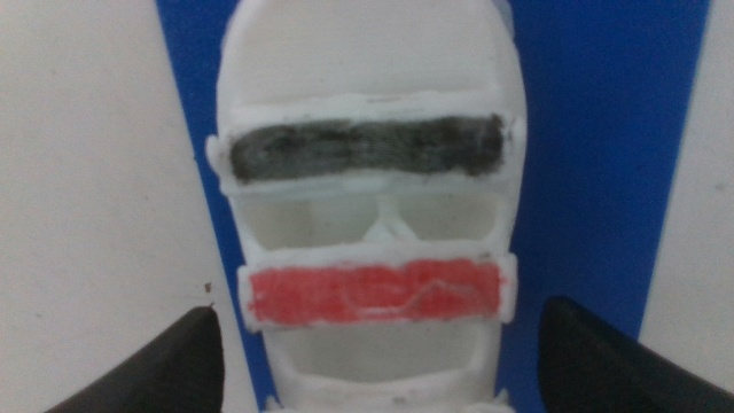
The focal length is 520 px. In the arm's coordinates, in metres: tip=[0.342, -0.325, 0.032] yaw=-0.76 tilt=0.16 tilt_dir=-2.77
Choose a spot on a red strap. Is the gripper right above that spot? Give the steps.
Red strap: at (379, 310)
Where the gripper would land: (390, 278)
Offset right in the picture ~ -0.001 m
Offset up in the picture ~ 0.024 m (measured in the arm's xy plane; from this camera angle, the point appears below the landing spot)
Picture right, in the arm's axes = (cos(yaw), sin(yaw)) = (cos(-0.76), sin(-0.76)) = (0.725, -0.689)
Picture up, in the arm's axes = (-sin(yaw), cos(yaw)) = (0.689, 0.725)
Move = offset right * picture right + offset up * picture up = -0.001 * (0.725, -0.689) + 0.024 * (0.689, 0.725) = (0.016, 0.018) m
New position = tip + move = (0.342, -0.325) + (0.016, 0.018) = (0.358, -0.307) m
Length of the move = sqrt(0.016**2 + 0.018**2) = 0.024 m
Lined up (within 0.02 m)? 0.024 >= 0.02, so no
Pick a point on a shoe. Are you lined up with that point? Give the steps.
Shoe: at (367, 149)
Where the gripper would land: (390, 278)
Offset right in the picture ~ -0.002 m
Offset up in the picture ~ 0.050 m
Picture right, in the arm's axes = (cos(yaw), sin(yaw)) = (cos(-0.76), sin(-0.76)) = (0.725, -0.689)
Picture up, in the arm's axes = (-sin(yaw), cos(yaw)) = (0.689, 0.725)
Move = offset right * picture right + offset up * picture up = -0.002 * (0.725, -0.689) + 0.050 * (0.689, 0.725) = (0.033, 0.038) m
New position = tip + move = (0.342, -0.325) + (0.033, 0.038) = (0.375, -0.287) m
Length of the move = sqrt(0.033**2 + 0.038**2) = 0.050 m
Lined up (within 0.02 m)? 0.050 >= 0.02, so no
